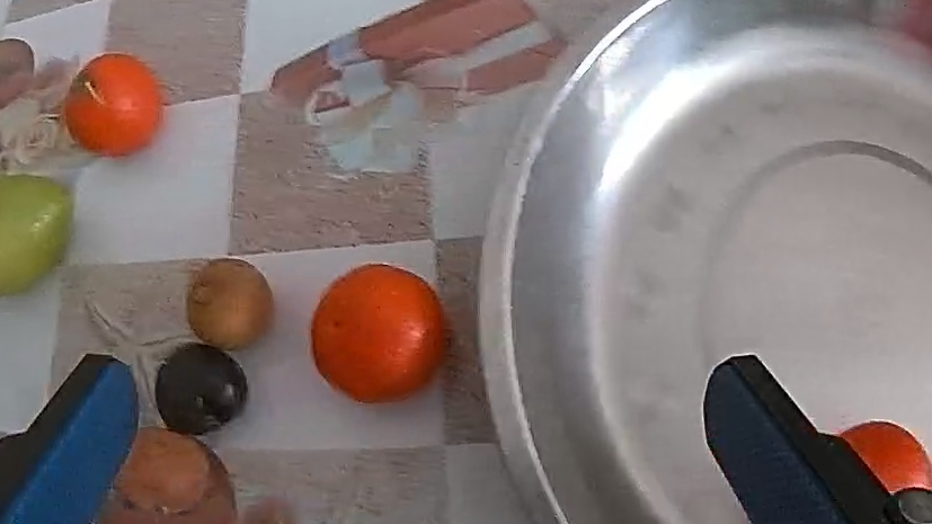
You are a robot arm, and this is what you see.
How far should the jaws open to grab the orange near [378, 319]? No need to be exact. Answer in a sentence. From the image, the width of the orange near [378, 319] is estimated at 35 mm.
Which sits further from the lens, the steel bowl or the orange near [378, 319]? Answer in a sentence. Of the orange near [378, 319] and the steel bowl, the camera is farther from the steel bowl.
